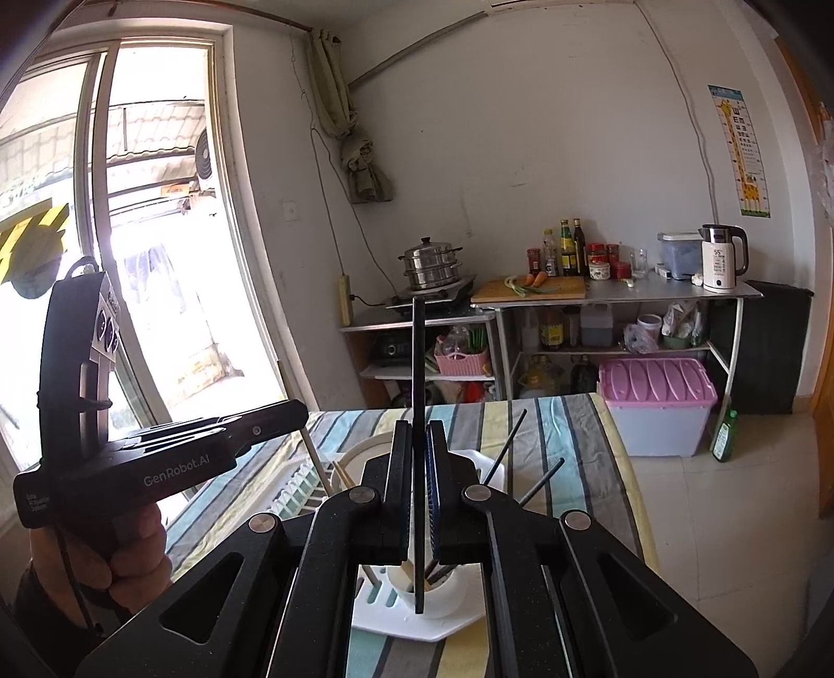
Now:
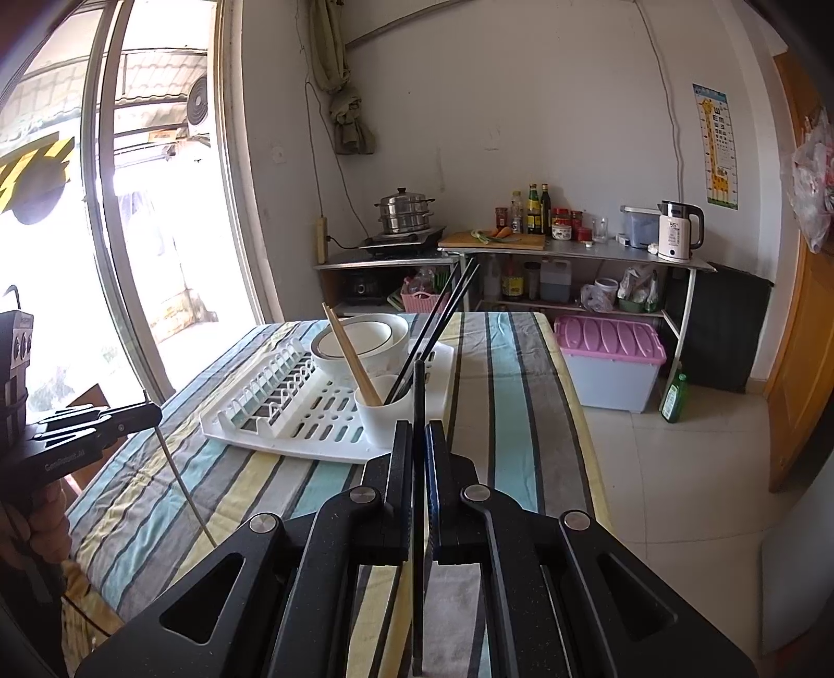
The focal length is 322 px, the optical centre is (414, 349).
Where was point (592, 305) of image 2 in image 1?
[637, 347]
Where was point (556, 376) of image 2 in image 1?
[625, 495]
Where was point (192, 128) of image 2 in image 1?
[202, 182]
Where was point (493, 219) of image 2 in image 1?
[526, 263]
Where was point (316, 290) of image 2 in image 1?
[343, 354]
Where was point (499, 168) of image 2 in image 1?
[526, 205]
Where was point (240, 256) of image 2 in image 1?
[259, 323]
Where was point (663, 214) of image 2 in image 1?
[706, 240]
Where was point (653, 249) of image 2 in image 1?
[697, 280]
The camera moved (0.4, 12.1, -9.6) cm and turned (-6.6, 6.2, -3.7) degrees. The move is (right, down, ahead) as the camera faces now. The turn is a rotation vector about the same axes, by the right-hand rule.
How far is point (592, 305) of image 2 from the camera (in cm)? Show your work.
Same point in image 1: (637, 347)
Lens distortion: too large to triangulate
Depth ≈ 138.8 cm
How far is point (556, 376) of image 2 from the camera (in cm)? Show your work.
Same point in image 1: (625, 495)
Lens distortion: too large to triangulate
Depth ≈ 45.6 cm
